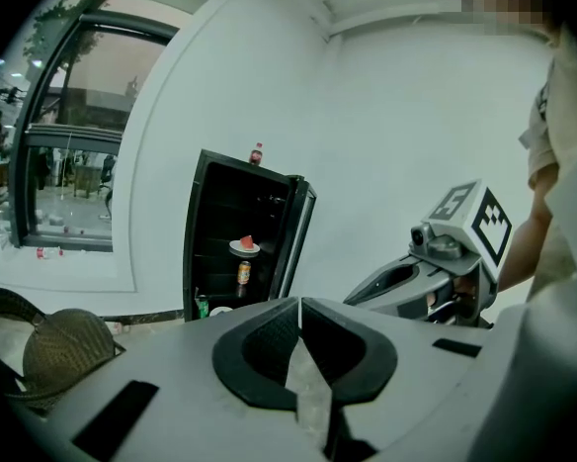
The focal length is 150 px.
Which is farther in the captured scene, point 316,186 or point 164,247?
point 316,186

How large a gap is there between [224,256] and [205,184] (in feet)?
1.423

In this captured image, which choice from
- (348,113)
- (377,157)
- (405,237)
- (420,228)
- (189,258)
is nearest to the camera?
(420,228)

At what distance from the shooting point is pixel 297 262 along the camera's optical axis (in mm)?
1007

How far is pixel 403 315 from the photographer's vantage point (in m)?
0.096

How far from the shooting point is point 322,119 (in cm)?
94.4

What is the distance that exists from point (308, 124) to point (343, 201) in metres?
0.697

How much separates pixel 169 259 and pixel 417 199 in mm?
1305

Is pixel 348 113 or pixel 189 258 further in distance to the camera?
pixel 348 113

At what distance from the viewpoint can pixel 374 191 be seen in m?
0.696

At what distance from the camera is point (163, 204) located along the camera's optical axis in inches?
24.38

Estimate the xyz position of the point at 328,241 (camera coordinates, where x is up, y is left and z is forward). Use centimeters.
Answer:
(-6.6, -24.0, 87.3)

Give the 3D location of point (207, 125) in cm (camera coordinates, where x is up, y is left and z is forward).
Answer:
(54.7, 42.6, 63.1)

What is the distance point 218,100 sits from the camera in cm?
60.9

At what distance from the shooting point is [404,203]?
23.28 inches

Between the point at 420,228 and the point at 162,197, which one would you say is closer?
the point at 420,228

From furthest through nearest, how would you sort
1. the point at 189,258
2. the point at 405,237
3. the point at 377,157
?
the point at 377,157
the point at 405,237
the point at 189,258

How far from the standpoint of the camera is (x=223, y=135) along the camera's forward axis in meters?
0.697

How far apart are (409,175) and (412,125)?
0.303 metres

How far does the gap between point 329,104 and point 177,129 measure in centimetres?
103.4

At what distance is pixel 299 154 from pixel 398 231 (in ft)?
2.749

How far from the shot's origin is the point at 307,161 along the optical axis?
1.023 metres

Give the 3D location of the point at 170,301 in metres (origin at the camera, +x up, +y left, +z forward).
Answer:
(-0.439, 0.739, 0.756)
